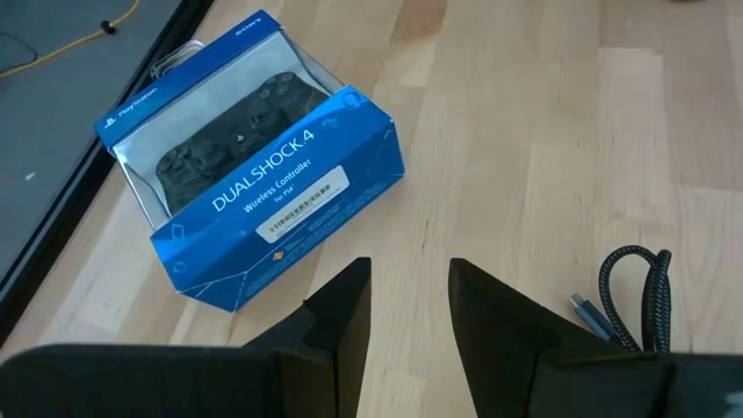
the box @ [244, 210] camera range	23.5 centimeters
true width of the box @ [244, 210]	16.9 centimeters
